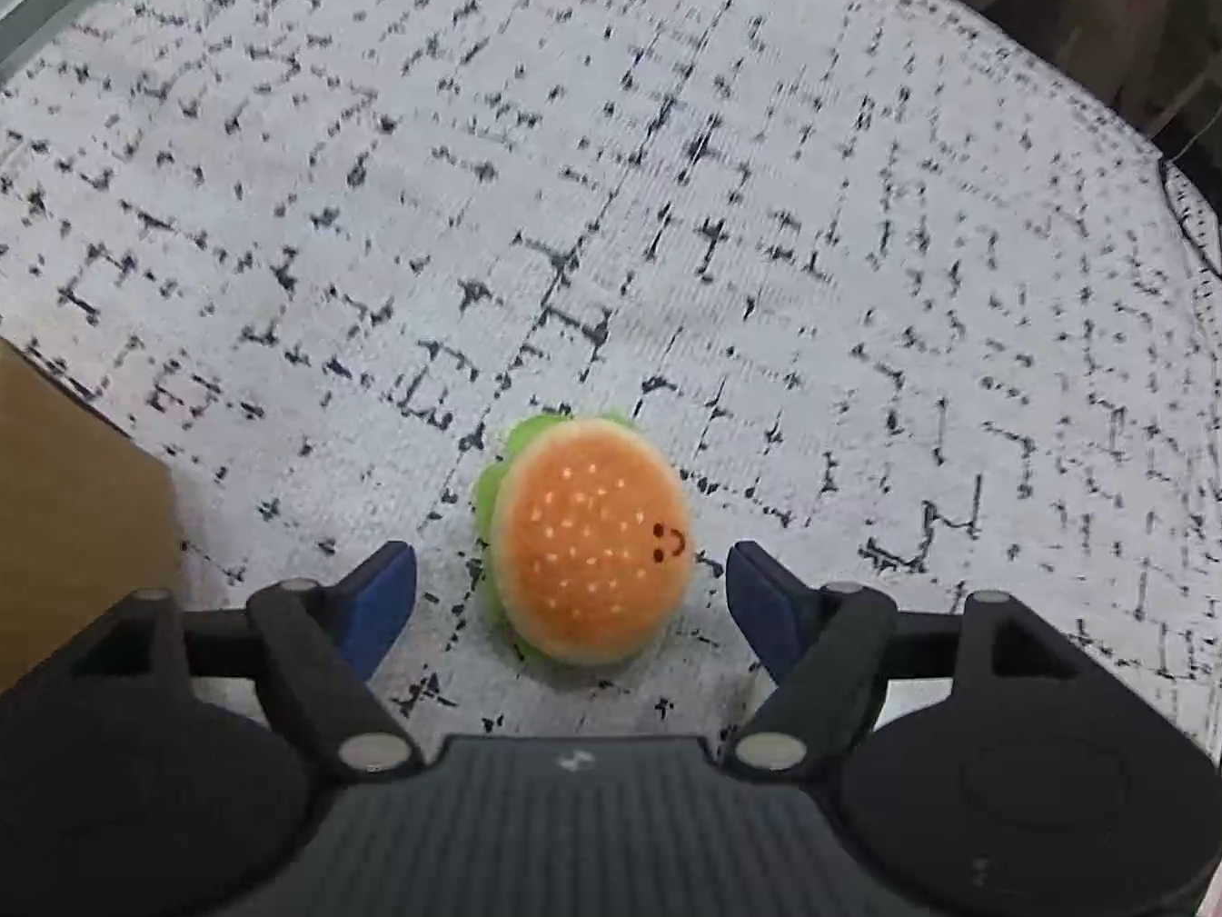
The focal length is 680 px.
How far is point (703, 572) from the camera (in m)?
0.182
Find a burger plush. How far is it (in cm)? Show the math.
Pixel: (582, 518)
Endpoints: (562, 417), (613, 663)
Size in pixels = sqrt((613 - 562)^2 + (663 - 417)^2) = 251 px
Actual size: about 6.0 cm
Distance = focal length * actual size / size in pixels = 680 * 6.0 / 251 = 16.3 cm
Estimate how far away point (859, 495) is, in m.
0.196
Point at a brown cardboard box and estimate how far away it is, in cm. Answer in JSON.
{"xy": [33, 502], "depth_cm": 9.1}
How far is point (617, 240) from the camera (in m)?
0.222
